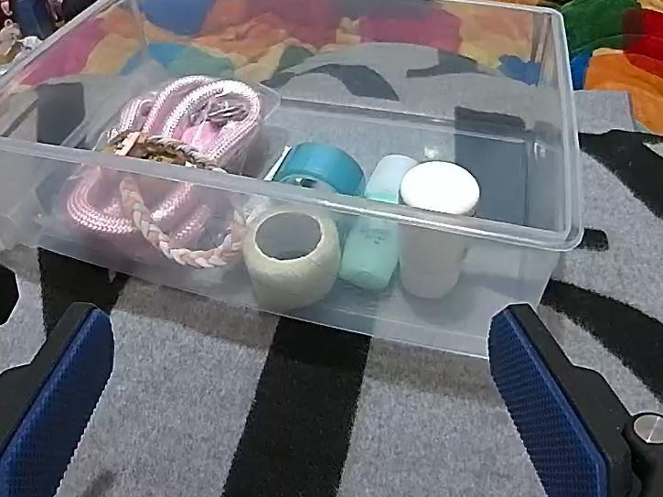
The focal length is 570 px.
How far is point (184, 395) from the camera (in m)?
0.197
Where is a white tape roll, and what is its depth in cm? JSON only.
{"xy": [292, 247], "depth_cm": 18.7}
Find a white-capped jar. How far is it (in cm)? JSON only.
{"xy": [433, 242], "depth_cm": 16.3}
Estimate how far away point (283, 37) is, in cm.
31.5
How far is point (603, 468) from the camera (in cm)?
6.0
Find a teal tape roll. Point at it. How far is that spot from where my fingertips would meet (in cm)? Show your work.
Where the fingertips would meet: at (299, 323), depth ≈ 12.9 cm
Teal tape roll: at (321, 169), depth ≈ 23.4 cm
Ahead = object depth - fingertip depth = 23.4 - 12.9 = 10.5 cm
Right of the fingertips ≈ 1.0 cm
Down from the fingertips ≈ -3.6 cm
Total distance = √(ahead² + right² + down²) = √(10.5² + 1.0² + (-3.6)²) = 11.1 cm
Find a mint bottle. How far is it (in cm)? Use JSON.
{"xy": [376, 243], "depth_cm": 17.1}
